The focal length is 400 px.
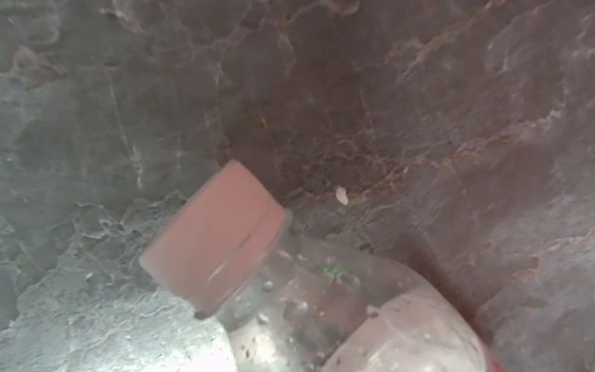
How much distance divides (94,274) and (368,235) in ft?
0.290

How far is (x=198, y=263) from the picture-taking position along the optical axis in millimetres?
88

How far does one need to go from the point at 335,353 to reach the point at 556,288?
10.8 centimetres

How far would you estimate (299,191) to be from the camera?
0.433 feet

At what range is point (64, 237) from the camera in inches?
5.08

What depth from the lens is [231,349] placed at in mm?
138

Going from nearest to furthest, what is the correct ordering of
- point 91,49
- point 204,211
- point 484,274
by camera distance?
point 204,211
point 91,49
point 484,274

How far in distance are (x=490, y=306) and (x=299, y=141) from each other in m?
0.094

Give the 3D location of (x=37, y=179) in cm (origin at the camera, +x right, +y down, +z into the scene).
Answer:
(-7.4, -0.1, 12.6)

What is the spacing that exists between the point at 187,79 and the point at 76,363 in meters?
0.093

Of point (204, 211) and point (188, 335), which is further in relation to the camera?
point (188, 335)

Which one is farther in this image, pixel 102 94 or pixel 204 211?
pixel 102 94

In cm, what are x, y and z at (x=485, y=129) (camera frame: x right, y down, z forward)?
(6.5, -1.8, 13.3)

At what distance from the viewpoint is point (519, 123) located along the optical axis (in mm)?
134

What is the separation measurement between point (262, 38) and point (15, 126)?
0.239ft

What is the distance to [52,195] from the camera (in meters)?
0.127

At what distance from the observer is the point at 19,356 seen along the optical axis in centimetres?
13.4

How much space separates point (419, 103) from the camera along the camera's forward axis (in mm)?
130

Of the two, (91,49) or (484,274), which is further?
(484,274)

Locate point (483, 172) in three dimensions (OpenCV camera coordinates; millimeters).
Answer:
(66, -4, 136)

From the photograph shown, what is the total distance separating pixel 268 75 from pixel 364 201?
0.159 ft

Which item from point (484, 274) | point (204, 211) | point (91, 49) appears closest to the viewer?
point (204, 211)

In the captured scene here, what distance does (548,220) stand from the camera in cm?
14.1
